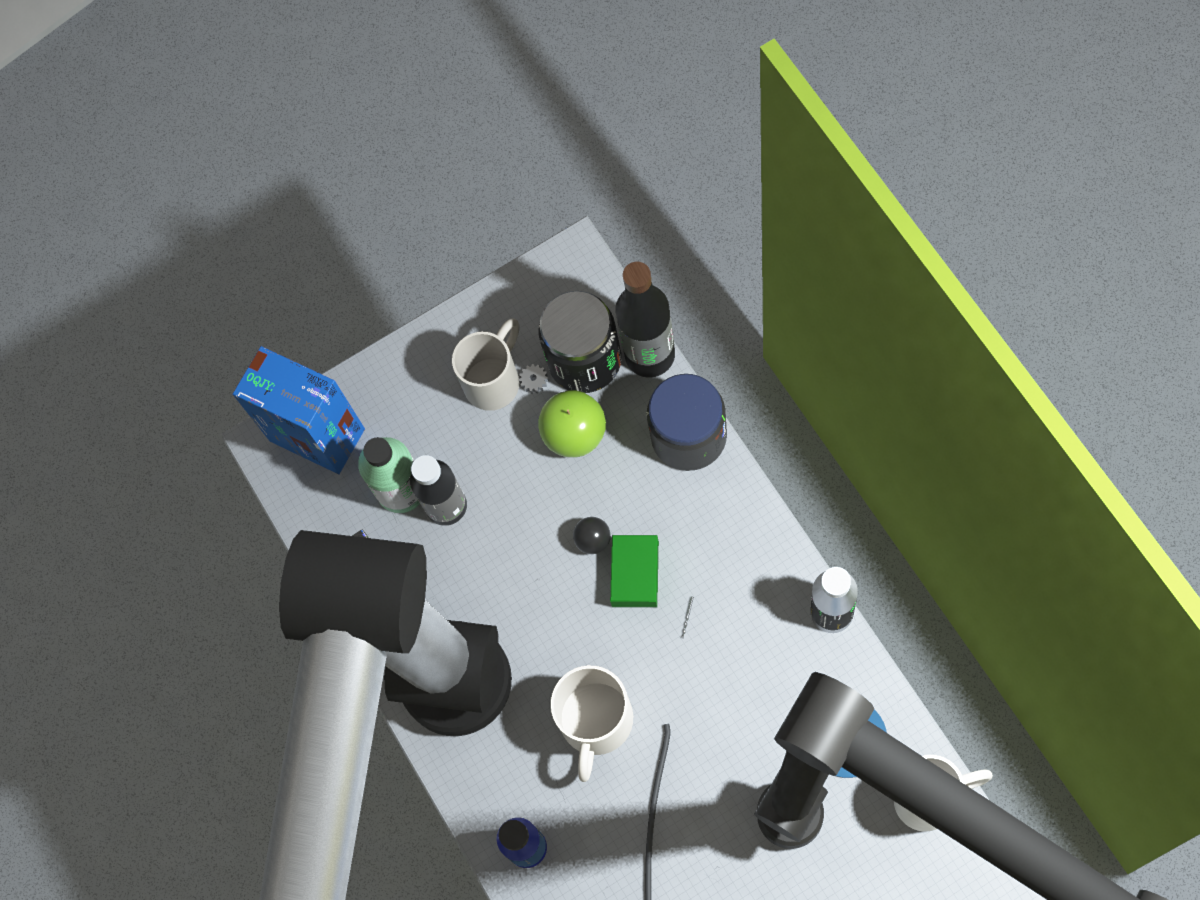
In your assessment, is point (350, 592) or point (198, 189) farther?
point (198, 189)

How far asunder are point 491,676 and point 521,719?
8.8 cm

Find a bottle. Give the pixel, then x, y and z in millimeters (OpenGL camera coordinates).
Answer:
(388,473), at (-234, -26, -2056)

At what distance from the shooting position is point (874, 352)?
245.3cm

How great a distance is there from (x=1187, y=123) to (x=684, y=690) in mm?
1650

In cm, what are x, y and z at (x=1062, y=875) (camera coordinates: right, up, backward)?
(36.3, -33.4, -146.1)

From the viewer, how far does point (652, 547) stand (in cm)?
209.1

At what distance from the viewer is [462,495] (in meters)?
2.125

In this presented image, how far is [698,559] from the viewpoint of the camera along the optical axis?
6.933 ft

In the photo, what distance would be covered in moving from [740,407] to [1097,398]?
580 mm

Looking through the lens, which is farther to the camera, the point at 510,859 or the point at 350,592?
the point at 510,859

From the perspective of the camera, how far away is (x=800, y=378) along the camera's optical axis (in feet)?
9.637

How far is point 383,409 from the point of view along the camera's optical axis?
7.234ft

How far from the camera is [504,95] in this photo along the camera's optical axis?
3.303m

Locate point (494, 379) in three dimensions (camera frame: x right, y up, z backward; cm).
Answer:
(-12.5, 8.3, -220.0)

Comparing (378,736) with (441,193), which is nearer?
(378,736)

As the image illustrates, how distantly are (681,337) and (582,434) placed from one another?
1.047m

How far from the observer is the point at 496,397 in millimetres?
2157
